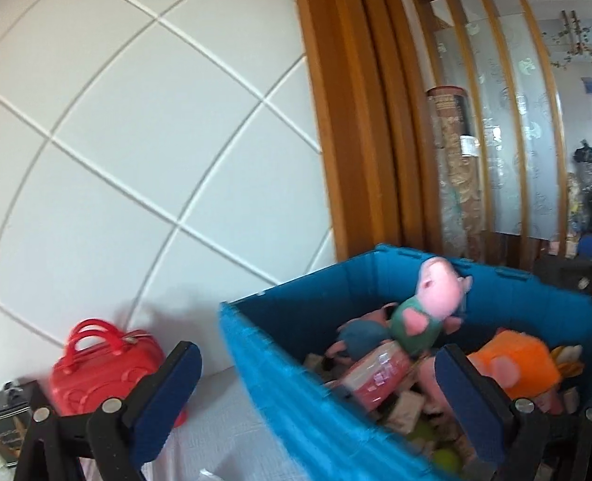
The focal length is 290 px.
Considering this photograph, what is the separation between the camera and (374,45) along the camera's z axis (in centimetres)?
78.8

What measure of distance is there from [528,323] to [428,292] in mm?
196

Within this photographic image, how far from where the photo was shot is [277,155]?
0.803 meters

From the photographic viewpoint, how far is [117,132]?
0.561 meters

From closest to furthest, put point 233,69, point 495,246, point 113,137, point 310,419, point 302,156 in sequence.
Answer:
1. point 310,419
2. point 113,137
3. point 233,69
4. point 302,156
5. point 495,246

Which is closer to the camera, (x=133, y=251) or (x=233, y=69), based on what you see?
(x=133, y=251)

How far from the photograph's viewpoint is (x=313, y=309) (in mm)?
578

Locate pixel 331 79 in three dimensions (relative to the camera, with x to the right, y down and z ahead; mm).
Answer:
(93, -468, 739)

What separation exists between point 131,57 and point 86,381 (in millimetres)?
750

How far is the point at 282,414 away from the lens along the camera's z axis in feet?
1.027

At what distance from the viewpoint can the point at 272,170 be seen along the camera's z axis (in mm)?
800

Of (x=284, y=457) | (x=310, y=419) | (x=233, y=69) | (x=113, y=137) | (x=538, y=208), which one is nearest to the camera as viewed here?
(x=310, y=419)

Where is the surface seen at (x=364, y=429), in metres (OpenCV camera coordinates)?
(0.051, 0.145, 0.183)

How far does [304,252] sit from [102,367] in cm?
64.6

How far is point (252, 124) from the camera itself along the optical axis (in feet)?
2.461

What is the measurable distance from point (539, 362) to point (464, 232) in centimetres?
92.0

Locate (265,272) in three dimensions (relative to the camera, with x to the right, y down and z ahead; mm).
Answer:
(-89, 91, 819)

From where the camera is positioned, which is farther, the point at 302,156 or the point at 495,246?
the point at 495,246

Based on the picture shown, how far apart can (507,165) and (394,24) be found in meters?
0.866

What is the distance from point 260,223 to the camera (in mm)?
796

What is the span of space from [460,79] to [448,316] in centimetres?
135.7

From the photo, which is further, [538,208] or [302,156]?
[538,208]

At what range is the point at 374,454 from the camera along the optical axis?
0.165 meters
